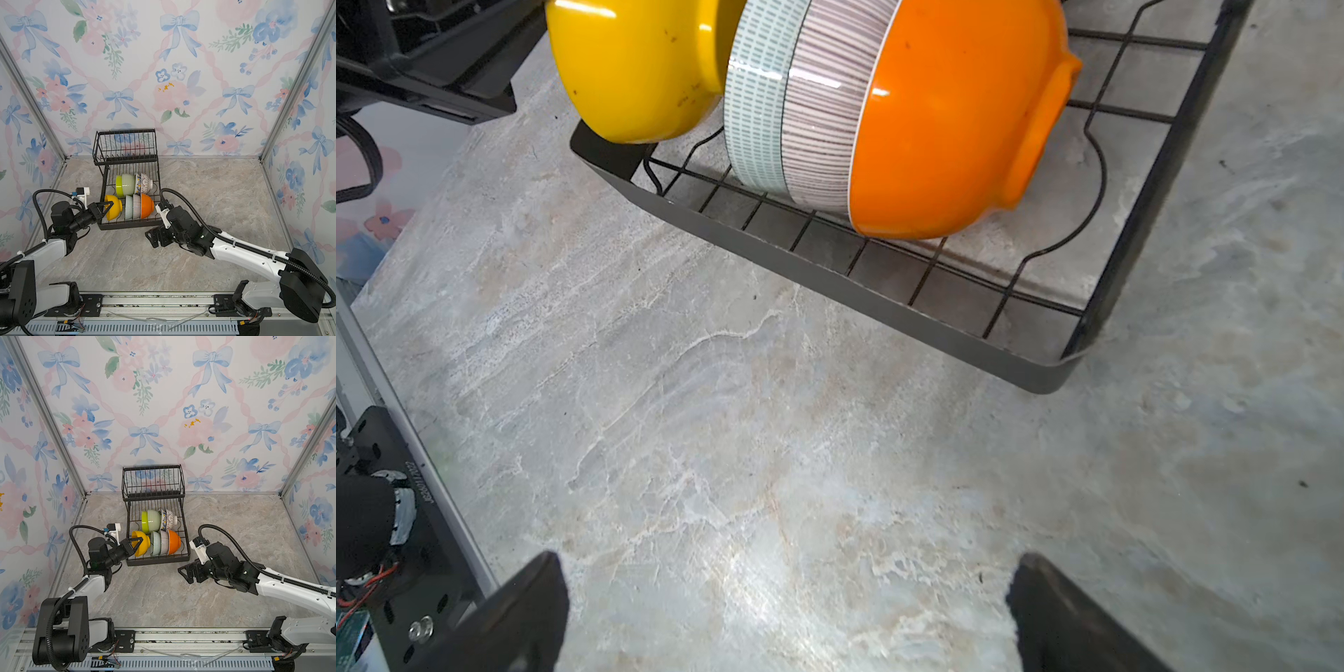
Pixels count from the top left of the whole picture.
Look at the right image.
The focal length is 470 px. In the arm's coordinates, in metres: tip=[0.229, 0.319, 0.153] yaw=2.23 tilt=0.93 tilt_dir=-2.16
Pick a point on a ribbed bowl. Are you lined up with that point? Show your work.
Ribbed bowl: at (833, 73)
Going straight down, the gripper lands at: (913, 551)
Gap right in the image ≈ 0.001 m
Gap up in the image ≈ 0.158 m
Image right, in the arm's axes = (cos(yaw), sin(yaw)) = (cos(2.23), sin(2.23)) = (-0.612, 0.790)
Image up, in the arm's axes = (-sin(yaw), cos(yaw)) = (-0.790, -0.612)
Move = gap right * image right + gap up * image up = 0.001 * (-0.612, 0.790) + 0.158 * (-0.790, -0.612) = (-0.125, -0.096) m
Goal = tip + move = (0.229, 0.319) + (-0.125, -0.096) = (0.104, 0.223) m
Distance to move = sqrt((-0.125)^2 + (-0.096)^2) = 0.158 m
Lined up (within 0.02 m)? 0.158 >= 0.02, so no
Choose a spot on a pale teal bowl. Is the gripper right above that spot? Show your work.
Pale teal bowl: at (766, 60)
Going straight down, the gripper lands at: (913, 551)
Gap right in the image ≈ -0.025 m
Gap up in the image ≈ 0.171 m
Image right, in the arm's axes = (cos(yaw), sin(yaw)) = (cos(2.23), sin(2.23)) = (-0.612, 0.790)
Image up, in the arm's axes = (-sin(yaw), cos(yaw)) = (-0.790, -0.612)
Move = gap right * image right + gap up * image up = -0.025 * (-0.612, 0.790) + 0.171 * (-0.790, -0.612) = (-0.120, -0.124) m
Goal = tip + move = (0.229, 0.319) + (-0.120, -0.124) = (0.109, 0.195) m
Distance to move = sqrt((-0.120)^2 + (-0.124)^2) = 0.173 m
Lined up (within 0.02 m)? 0.173 >= 0.02, so no
